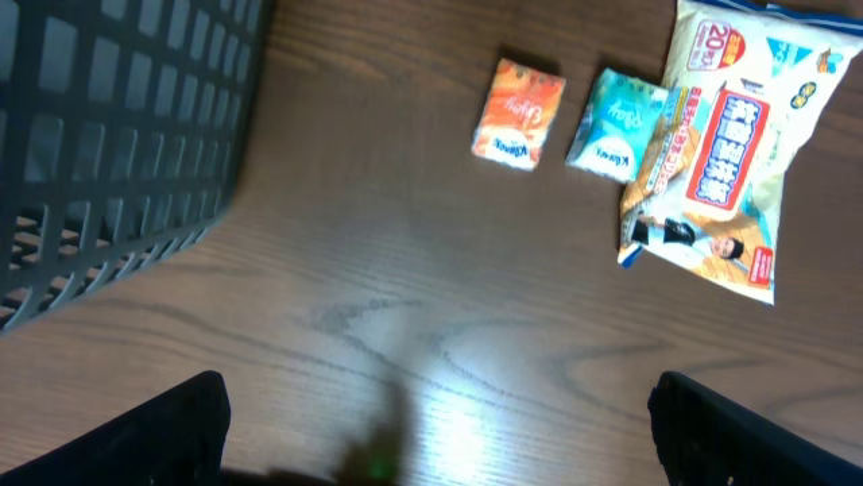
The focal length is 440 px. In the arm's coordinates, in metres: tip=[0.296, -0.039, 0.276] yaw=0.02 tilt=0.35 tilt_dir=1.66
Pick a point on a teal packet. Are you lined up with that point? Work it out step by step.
Teal packet: pixel (627, 101)
Where the gripper would land: (443, 247)
Offset right in the picture ~ 0.136 m
Offset up in the picture ~ 0.116 m
Picture right, in the arm's axes = (cos(yaw), sin(yaw)) = (cos(0.02), sin(0.02)) = (1.000, 0.020)
Picture up, in the arm's axes = (-sin(yaw), cos(yaw)) = (-0.020, 1.000)
Move = offset right * picture right + offset up * picture up = 0.136 * (1.000, 0.020) + 0.116 * (-0.020, 1.000) = (0.134, 0.119) m
Goal = tip + move = (0.296, -0.039) + (0.134, 0.119) = (0.430, 0.080) m
Length of the move = sqrt(0.134**2 + 0.119**2) = 0.179 m
Lined up (within 0.02 m)? 0.179 >= 0.02, so no
